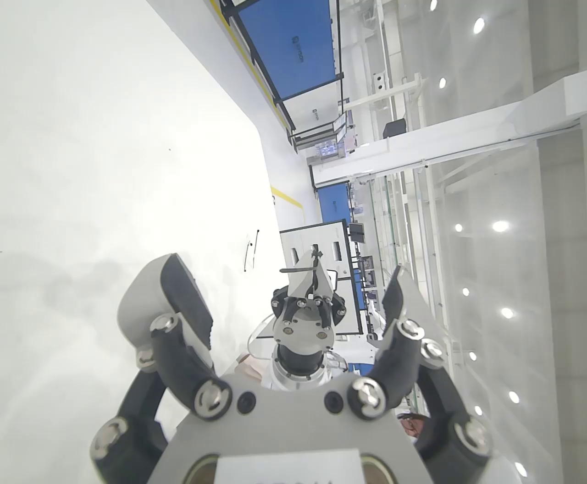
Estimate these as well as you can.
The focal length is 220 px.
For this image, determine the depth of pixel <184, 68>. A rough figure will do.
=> It's 0.36 m away.
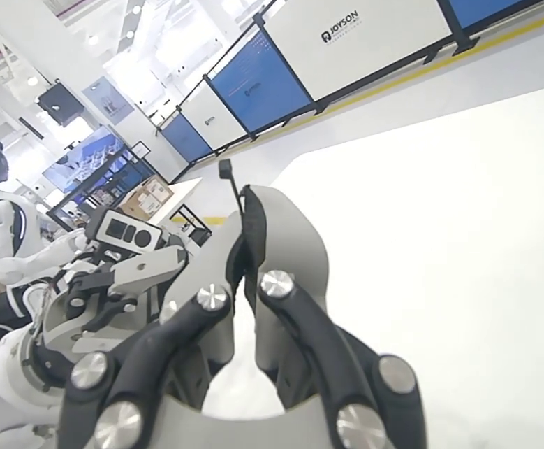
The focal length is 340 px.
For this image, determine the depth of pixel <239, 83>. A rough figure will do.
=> It's 3.52 m away.
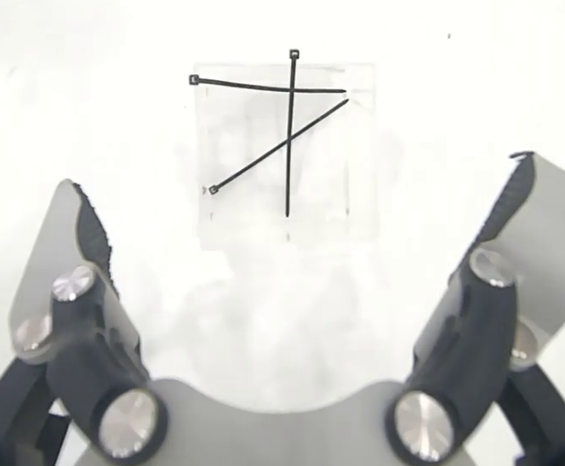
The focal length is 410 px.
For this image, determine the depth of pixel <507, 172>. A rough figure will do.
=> It's 0.24 m away.
